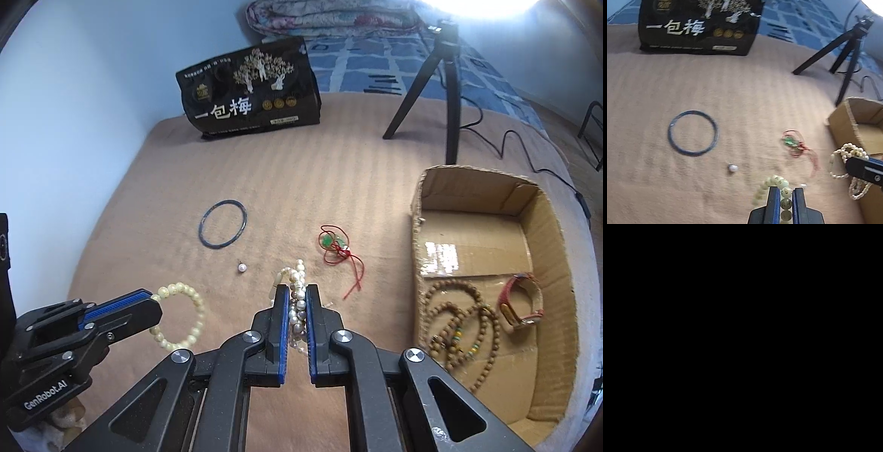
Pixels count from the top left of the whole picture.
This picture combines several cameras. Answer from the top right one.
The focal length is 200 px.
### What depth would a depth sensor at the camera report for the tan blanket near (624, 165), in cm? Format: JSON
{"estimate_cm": 21.1}

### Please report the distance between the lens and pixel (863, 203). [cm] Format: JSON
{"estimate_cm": 22.7}

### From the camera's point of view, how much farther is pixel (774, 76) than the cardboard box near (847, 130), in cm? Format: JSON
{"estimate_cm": 12.2}

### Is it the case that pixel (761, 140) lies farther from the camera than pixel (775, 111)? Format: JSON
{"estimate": false}

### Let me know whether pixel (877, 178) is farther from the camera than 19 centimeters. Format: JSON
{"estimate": false}

